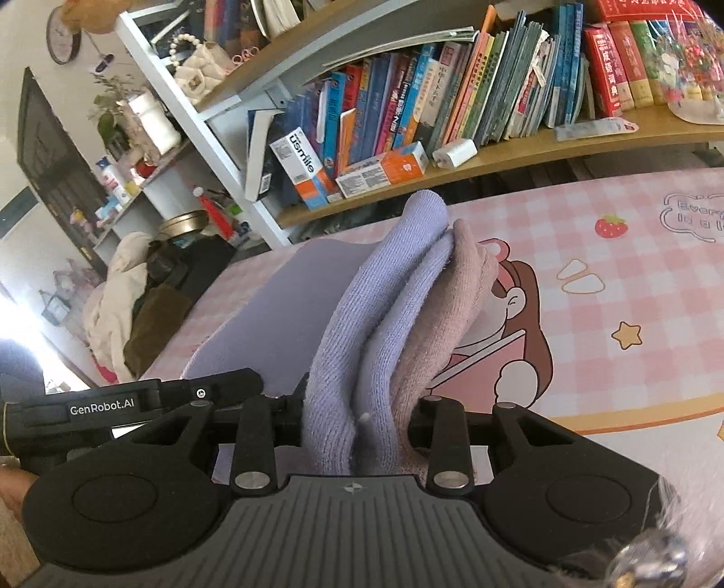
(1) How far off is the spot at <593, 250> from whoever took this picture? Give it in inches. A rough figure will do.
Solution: 10 inches, roughly.
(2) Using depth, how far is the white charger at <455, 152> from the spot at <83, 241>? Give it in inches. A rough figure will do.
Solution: About 103 inches.
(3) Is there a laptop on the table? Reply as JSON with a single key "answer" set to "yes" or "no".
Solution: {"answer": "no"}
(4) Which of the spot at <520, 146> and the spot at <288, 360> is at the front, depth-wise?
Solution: The spot at <288, 360> is nearer.
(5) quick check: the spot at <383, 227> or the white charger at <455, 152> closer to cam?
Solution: That's the white charger at <455, 152>.
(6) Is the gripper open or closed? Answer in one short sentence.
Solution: The gripper is closed around a folded piece of cloth.
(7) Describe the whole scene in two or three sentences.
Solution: A black gripper holds up a soft purple and pinkish cloth over a table with a pink checked cover printed with cartoon pictures. Behind the table is a wooden shelf packed with books, with a couple of orange and white boxes in front of them. Clothes, bottles and other household items fill the background on the left.
